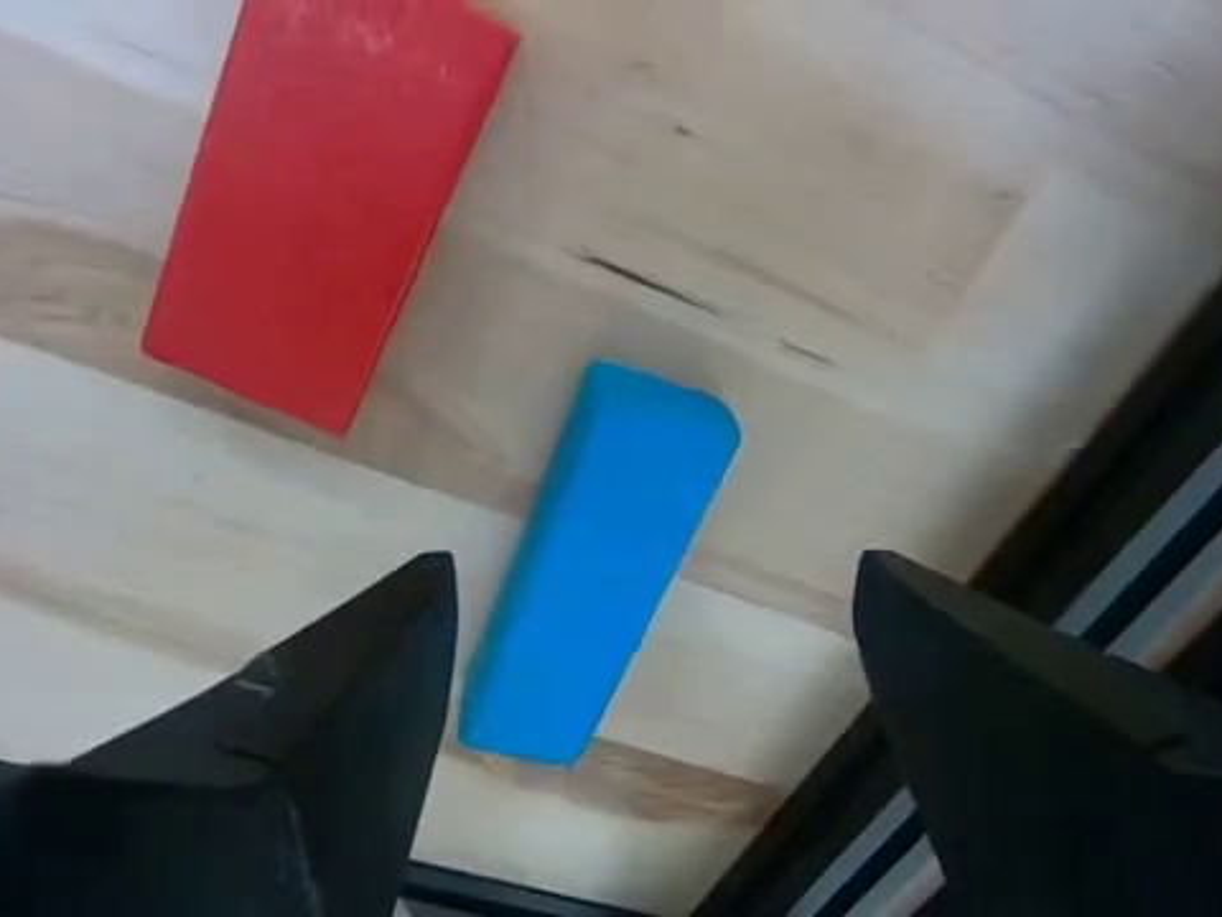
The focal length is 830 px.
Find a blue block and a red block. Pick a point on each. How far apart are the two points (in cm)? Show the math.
Blue block: pixel (647, 436), depth ≈ 12.0 cm
Red block: pixel (360, 77), depth ≈ 9.4 cm
Difference across the image ≈ 5.3 cm
Depth difference = 12.0 − 9.4 = 2.6 cm
Distance = √(difference across the image² + depth difference²) = √(5.3² + 2.6²) = 5.9 cm
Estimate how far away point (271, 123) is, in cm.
9.6
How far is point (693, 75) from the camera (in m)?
0.110
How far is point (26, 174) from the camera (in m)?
0.112
